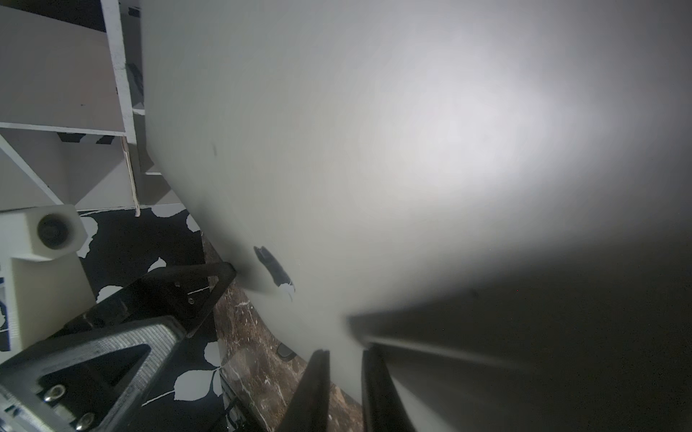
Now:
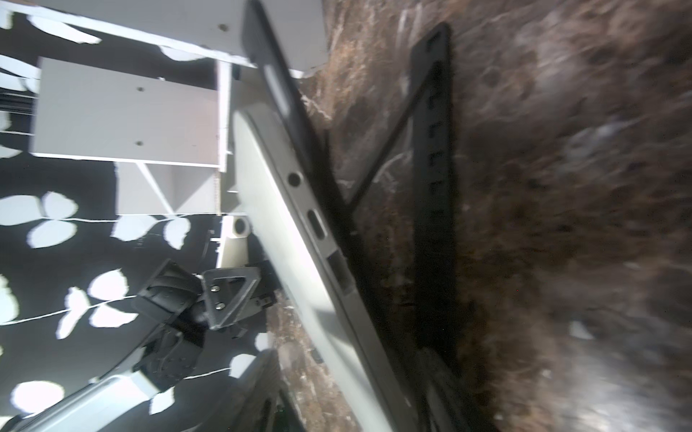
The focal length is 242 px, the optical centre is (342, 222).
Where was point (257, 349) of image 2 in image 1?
[207, 362]
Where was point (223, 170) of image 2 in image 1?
[132, 139]
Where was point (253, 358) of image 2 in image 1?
[206, 373]
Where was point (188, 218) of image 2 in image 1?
[94, 217]
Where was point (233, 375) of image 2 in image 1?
[182, 398]
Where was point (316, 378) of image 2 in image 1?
[283, 379]
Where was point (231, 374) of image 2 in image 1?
[178, 397]
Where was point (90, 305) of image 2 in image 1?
out of view
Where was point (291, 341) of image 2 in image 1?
[247, 344]
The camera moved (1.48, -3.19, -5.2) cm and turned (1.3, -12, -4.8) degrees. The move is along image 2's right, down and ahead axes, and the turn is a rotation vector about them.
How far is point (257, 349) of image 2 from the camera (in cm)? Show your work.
Match in image 1: (207, 362)
Lens distortion: small, but non-square pixels can throw off triangulation
Estimated depth: about 77.6 cm
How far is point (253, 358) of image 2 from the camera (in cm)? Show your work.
Match in image 1: (206, 373)
Lens distortion: small, but non-square pixels can throw off triangulation
Estimated depth: about 76.8 cm
